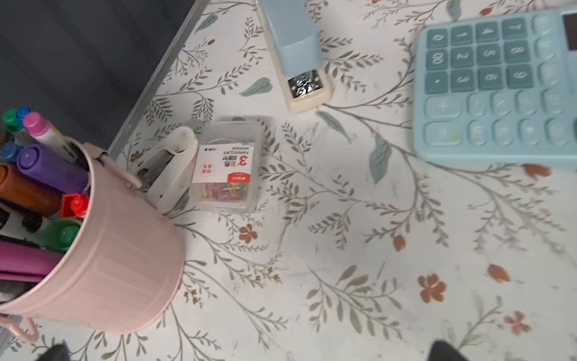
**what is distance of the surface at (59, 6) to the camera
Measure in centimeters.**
30.3

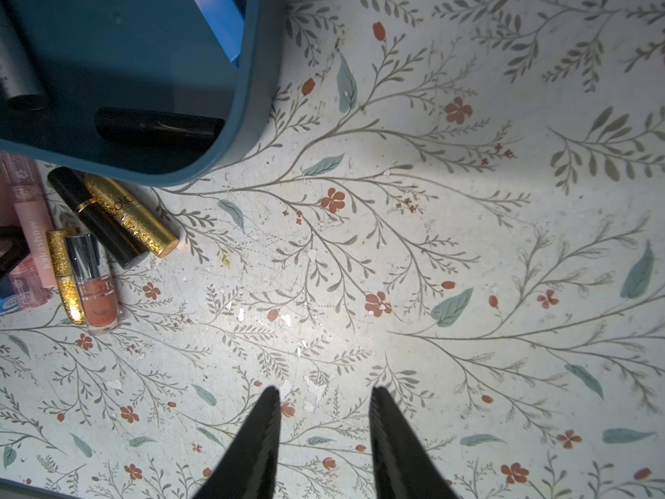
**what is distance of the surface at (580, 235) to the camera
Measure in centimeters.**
17.5

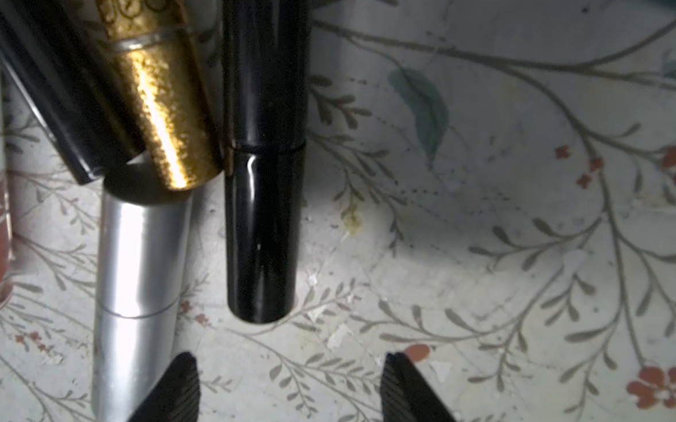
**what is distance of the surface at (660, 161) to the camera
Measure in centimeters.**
11.3

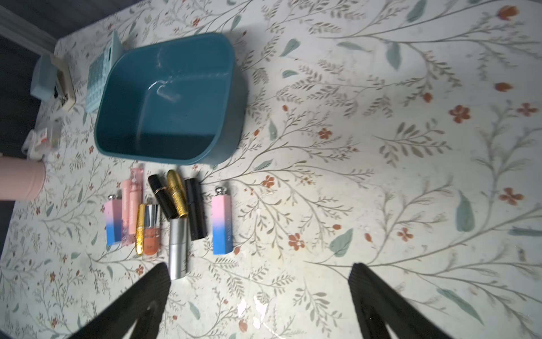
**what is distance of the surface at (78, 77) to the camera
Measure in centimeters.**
47.5

